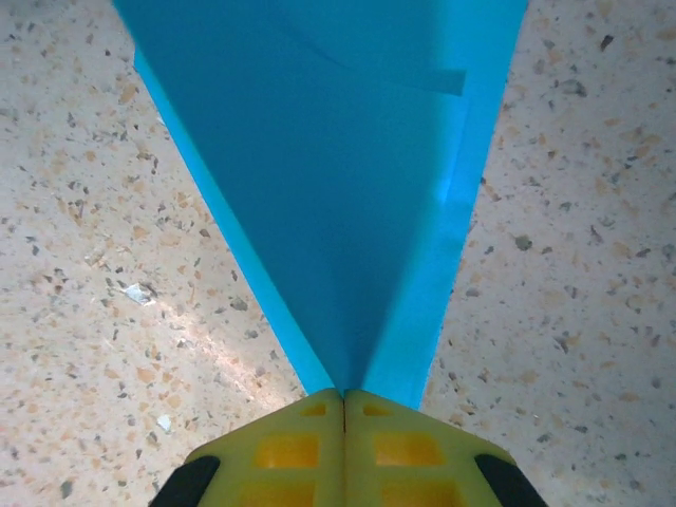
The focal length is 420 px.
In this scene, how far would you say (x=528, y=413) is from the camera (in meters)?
0.095

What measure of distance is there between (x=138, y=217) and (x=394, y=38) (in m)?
0.079

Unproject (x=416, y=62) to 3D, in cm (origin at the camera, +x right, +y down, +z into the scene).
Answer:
(1.8, -4.5, 9.5)

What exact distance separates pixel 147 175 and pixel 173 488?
81mm

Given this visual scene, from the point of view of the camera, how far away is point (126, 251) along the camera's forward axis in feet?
0.364

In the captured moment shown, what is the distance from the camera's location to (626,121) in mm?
91

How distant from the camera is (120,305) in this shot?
11.1 cm

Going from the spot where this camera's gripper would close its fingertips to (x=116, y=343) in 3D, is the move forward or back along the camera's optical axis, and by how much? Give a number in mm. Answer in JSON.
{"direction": "forward", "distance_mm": 19}

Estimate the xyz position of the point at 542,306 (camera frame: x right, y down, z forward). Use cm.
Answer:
(4.6, 1.1, 9.4)

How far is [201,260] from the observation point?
0.108m

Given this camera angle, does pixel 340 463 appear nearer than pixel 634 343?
Yes

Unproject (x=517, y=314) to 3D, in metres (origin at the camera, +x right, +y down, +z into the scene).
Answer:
(0.041, 0.013, 0.095)

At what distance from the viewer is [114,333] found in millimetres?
112

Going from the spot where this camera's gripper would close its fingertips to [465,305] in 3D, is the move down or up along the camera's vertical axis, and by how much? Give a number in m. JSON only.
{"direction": "up", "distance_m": 0.023}

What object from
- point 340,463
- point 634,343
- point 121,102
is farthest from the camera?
point 121,102

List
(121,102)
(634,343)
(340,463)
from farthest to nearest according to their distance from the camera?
(121,102) > (634,343) > (340,463)

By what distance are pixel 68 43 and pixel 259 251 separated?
8.2 cm

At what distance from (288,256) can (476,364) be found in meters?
0.051

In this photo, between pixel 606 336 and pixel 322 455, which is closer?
pixel 322 455

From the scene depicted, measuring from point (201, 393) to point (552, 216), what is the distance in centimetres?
9.7

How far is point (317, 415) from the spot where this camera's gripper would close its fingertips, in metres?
0.016

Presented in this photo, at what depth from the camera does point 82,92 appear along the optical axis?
113 mm

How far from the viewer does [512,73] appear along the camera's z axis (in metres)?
0.095

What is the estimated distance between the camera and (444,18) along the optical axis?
0.095 metres

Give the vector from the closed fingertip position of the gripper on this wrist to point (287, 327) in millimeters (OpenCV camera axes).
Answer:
(-14, -17, 8)

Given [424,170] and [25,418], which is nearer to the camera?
[424,170]

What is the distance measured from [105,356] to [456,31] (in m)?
0.122
